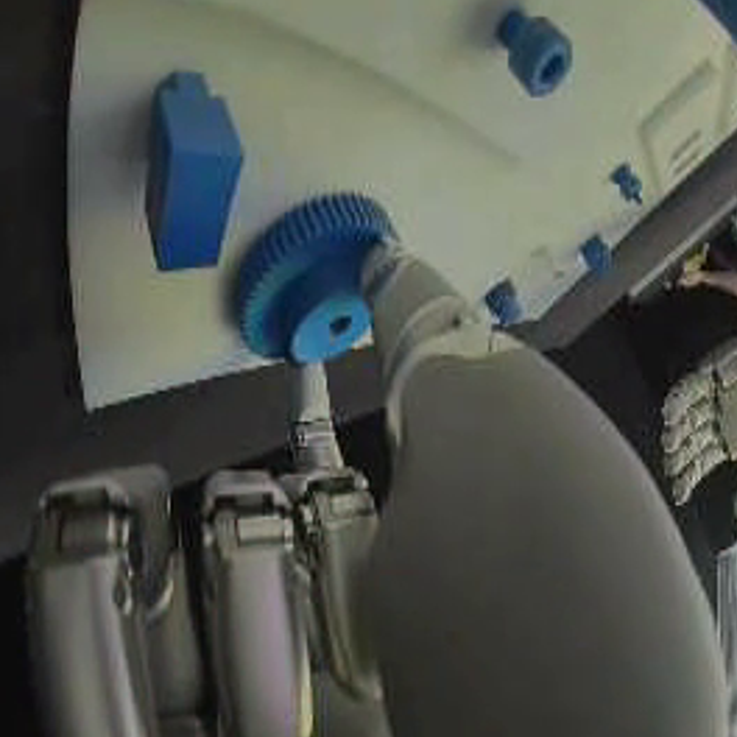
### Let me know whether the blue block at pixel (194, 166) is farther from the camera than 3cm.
yep

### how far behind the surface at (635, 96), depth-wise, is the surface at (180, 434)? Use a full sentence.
The distance from the camera to the surface at (180, 434) exceeds that to the surface at (635, 96) by 6.0cm.

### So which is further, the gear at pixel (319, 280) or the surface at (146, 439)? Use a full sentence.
Given the gear at pixel (319, 280) and the surface at (146, 439), the farther one from the lens is the surface at (146, 439).

